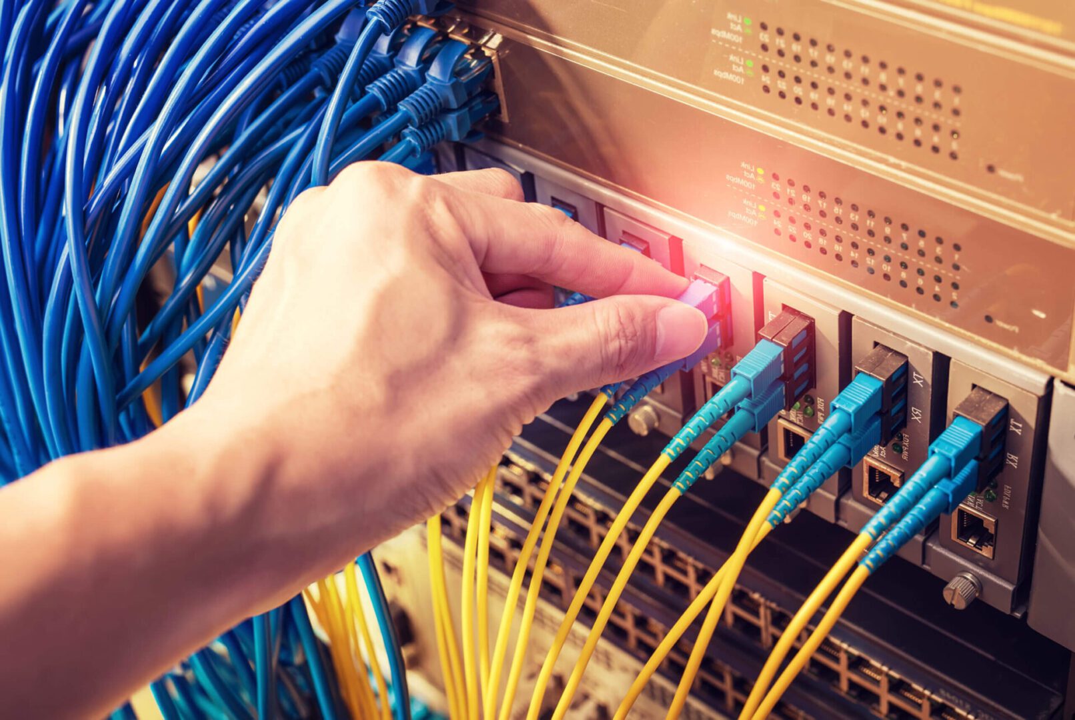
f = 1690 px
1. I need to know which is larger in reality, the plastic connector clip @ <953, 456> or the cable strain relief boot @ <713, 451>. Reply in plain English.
In real life, the plastic connector clip.
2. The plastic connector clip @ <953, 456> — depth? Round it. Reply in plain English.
Somewhere near 48 centimetres.
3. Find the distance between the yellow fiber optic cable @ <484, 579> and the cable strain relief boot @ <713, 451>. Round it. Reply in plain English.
About 8 centimetres, straight-line.
